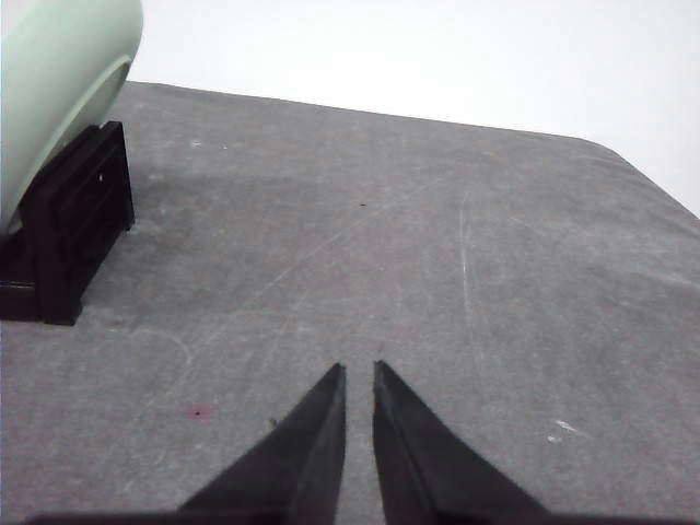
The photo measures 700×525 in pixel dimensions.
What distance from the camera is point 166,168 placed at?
0.460 meters

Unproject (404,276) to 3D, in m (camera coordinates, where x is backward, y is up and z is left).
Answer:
(-0.371, -0.011, -0.033)

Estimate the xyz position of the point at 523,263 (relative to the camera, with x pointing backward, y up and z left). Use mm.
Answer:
(-412, -2, -136)

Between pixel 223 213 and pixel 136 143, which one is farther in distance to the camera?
pixel 136 143

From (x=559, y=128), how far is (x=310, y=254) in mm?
505

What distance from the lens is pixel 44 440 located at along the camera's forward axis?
8.71 inches

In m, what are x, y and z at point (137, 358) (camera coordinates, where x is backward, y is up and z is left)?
(-0.268, -0.052, 0.120)

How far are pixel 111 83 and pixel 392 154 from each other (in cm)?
35.0

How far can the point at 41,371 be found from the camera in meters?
0.252

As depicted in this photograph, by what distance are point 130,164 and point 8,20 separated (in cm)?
27.5

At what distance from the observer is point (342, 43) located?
0.650m

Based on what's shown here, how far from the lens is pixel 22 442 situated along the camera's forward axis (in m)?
0.219

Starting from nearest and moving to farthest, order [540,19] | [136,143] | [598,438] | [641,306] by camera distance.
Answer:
[598,438] < [641,306] < [136,143] < [540,19]

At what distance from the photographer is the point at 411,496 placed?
0.076 meters

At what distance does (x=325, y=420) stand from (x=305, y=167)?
43.7 centimetres

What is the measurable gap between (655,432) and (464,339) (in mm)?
116

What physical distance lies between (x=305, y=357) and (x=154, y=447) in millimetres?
91

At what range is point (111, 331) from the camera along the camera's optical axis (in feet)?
0.922

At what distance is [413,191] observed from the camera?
0.500 m

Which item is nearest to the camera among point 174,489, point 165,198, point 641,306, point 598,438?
point 174,489

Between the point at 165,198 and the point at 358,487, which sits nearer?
the point at 358,487

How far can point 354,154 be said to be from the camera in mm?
561
